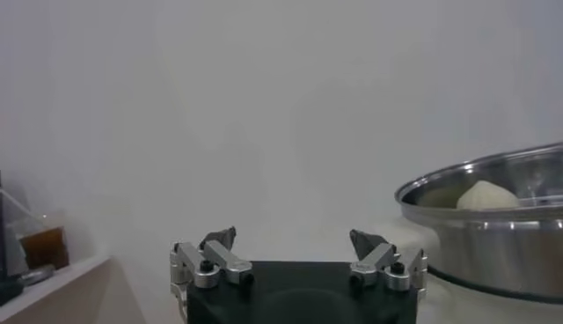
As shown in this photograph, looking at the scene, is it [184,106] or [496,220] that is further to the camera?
[184,106]

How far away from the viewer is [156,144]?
65.3cm

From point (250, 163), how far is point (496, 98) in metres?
0.557

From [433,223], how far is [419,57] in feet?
1.532

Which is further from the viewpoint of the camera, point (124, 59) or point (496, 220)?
point (124, 59)

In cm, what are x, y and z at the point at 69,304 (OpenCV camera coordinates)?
(-50.5, 33.4, 67.9)

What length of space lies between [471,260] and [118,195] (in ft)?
2.240

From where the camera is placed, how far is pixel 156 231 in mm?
668

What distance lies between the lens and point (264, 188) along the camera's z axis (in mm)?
653

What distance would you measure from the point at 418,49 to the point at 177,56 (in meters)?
0.528

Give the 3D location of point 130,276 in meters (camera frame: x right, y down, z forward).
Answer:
(-0.359, 0.266, 0.677)

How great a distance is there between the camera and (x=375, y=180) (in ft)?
2.111

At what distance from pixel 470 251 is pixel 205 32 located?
2.049ft

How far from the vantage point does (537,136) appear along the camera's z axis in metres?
0.622

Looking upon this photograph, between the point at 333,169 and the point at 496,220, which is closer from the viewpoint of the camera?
the point at 496,220

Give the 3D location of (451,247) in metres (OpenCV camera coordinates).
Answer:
(0.162, 0.081, 0.275)

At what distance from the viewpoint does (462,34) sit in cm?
62.0

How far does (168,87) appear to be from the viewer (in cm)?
64.3

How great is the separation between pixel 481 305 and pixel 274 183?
17.42 inches

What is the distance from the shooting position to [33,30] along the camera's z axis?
642mm

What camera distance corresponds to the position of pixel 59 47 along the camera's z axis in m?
0.643
